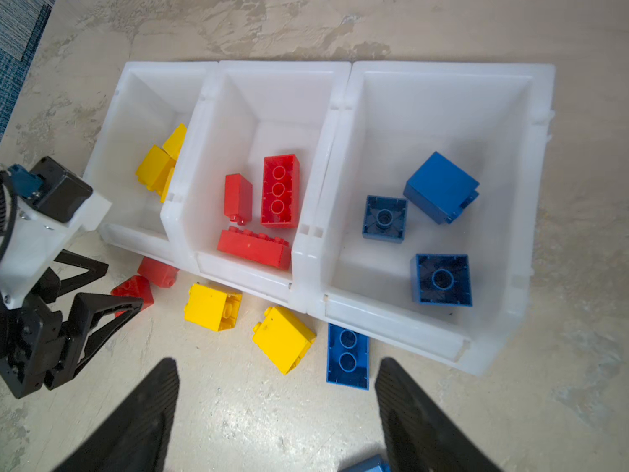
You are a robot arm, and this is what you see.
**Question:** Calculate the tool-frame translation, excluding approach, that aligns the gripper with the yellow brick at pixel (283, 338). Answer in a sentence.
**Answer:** To center the yellow brick at pixel (283, 338) on the tool axis, the gripper moves 4 millimeters to the right and 97 millimeters down.

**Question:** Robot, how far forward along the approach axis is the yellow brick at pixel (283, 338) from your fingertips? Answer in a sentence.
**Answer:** Moving straight along its axis, the tool tip reaches the level of the yellow brick at pixel (283, 338) after 104 millimeters.

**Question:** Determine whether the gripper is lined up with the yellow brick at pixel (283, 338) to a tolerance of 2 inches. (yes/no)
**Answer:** no

